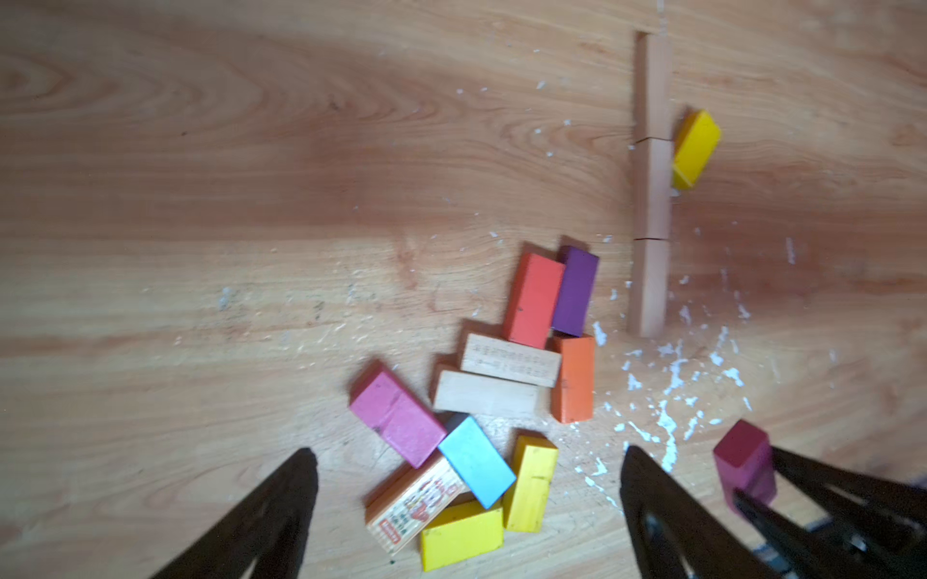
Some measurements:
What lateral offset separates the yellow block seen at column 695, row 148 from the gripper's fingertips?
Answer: Right: 19.5 cm.
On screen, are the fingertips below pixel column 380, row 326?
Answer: Yes.
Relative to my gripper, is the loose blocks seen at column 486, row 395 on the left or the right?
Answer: Right.
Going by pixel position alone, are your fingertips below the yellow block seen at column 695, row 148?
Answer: Yes.
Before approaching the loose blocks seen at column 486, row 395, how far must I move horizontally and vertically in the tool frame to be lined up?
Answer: Right: 1.2 cm, down: 8.0 cm.
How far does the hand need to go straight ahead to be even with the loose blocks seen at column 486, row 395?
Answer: 10.4 cm.
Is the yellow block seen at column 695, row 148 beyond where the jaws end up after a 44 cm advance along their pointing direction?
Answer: No.
